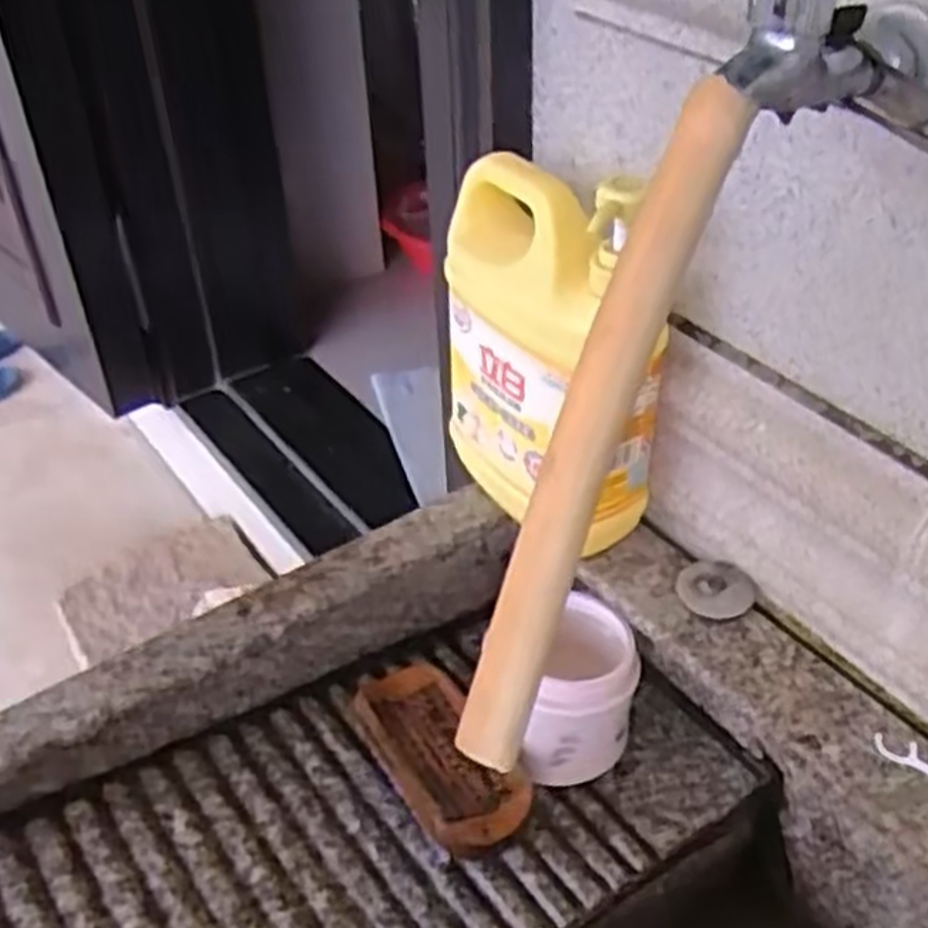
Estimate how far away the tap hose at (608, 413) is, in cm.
34.6
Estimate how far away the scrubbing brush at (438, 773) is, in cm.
59.2
